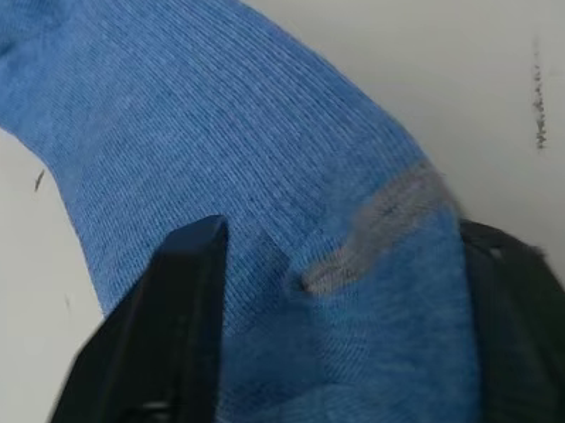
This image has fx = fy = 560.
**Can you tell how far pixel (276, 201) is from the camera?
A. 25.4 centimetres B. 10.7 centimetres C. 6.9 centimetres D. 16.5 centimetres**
B

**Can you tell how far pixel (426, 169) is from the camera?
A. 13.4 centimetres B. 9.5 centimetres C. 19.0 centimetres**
B

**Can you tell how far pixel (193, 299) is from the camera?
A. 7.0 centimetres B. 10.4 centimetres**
A

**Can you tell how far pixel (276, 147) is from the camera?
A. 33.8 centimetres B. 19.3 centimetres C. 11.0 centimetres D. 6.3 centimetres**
C

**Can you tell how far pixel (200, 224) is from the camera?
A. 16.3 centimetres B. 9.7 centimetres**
B

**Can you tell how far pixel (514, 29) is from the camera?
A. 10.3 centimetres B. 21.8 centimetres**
A

